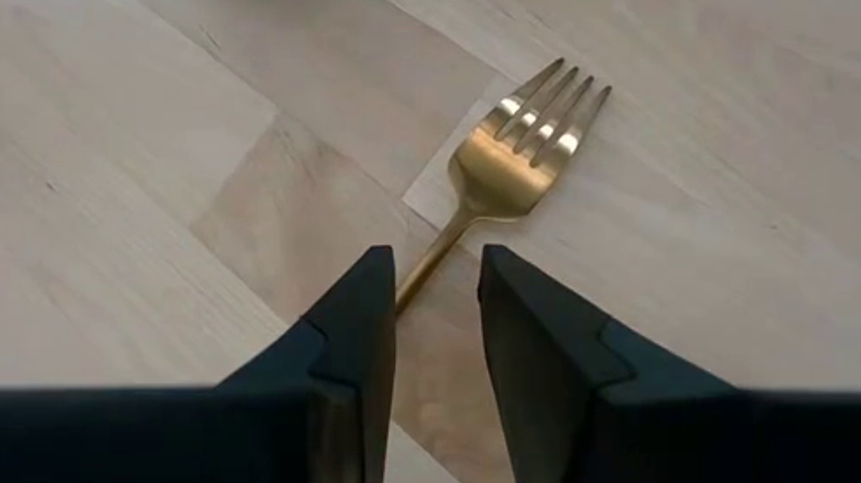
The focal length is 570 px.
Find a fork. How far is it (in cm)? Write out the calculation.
Position in the image: (515, 153)
Edge pixels: (451, 156), (522, 216)
Span in the image = √((522 − 451)² + (216 − 156)²) = 93 px
Physical span ≈ 2.4 cm
Distance = focal length × physical span / span in the image = 570 × 2.4 / 93 = 14.7 cm
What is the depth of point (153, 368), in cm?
16.9
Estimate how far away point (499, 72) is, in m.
0.17
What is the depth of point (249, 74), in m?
0.18
